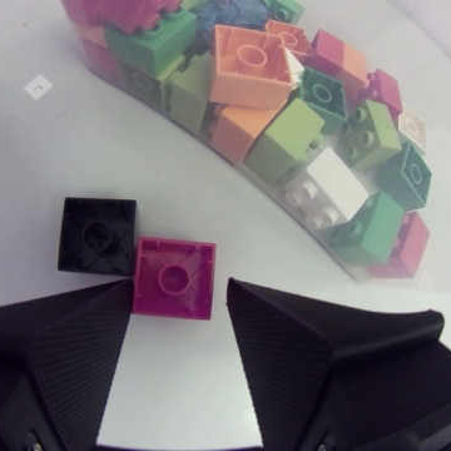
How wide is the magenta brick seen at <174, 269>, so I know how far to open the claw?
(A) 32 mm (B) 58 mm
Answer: A
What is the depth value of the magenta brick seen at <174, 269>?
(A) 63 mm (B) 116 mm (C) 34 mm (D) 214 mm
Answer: B
